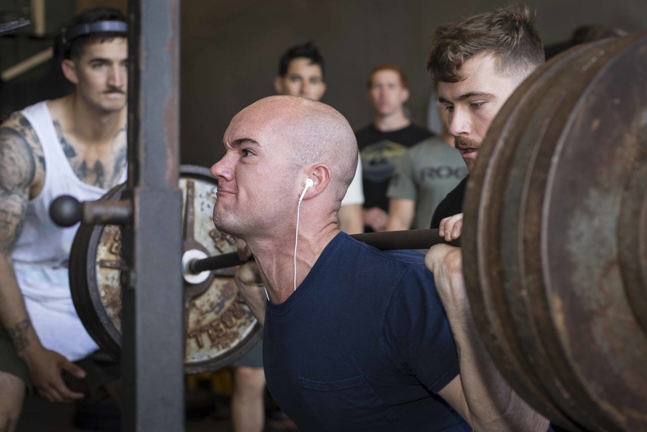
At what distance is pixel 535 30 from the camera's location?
170 centimetres

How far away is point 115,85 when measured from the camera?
2.69 meters

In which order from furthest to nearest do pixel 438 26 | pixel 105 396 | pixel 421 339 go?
pixel 105 396 > pixel 438 26 > pixel 421 339

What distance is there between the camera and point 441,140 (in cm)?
296

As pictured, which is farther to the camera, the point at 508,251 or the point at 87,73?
the point at 87,73

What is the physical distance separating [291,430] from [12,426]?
1.70 m

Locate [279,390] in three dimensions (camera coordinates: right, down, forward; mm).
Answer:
(-85, 340, 1423)

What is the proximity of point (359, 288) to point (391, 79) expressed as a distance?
8.18ft

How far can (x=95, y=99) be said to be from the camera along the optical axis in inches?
107

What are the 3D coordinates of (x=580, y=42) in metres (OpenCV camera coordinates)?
(1.05, -0.71, 2.97)

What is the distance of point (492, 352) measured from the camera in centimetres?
88

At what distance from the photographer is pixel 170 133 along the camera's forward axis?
0.99 metres

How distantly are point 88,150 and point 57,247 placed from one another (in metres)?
0.38

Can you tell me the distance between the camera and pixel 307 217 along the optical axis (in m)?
1.47

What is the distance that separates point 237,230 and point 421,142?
1764mm

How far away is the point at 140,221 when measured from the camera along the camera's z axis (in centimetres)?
97

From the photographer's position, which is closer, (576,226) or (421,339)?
(576,226)

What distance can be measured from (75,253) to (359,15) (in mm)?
3851

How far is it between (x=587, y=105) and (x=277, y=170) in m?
0.77

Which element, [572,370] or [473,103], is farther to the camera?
[473,103]

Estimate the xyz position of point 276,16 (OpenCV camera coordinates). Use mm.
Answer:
(-392, -1666, 6094)

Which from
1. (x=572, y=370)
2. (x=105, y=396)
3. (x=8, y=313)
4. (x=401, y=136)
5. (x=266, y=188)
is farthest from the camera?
(x=401, y=136)

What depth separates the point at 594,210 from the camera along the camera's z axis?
0.79 metres
